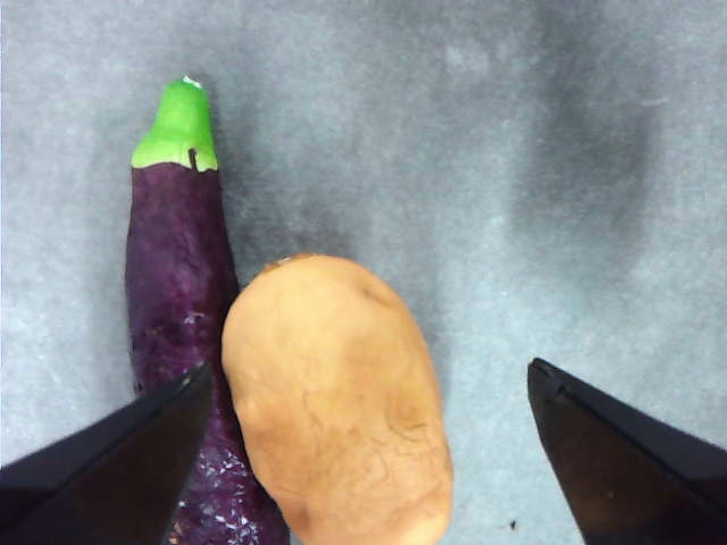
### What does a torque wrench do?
It tightens a bolt or nut to a set torque.

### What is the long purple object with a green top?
It is an eggplant, possibly a toy one.

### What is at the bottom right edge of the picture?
It is a dark, pointed gripper finger.

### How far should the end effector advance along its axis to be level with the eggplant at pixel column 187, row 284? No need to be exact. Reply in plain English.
29 mm or so.

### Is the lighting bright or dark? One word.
Bright

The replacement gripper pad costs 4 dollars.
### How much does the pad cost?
4 dollars

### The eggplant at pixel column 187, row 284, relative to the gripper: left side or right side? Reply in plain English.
The answer is left.

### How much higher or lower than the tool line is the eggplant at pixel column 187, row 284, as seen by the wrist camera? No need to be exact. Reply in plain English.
Go 14 mm up.

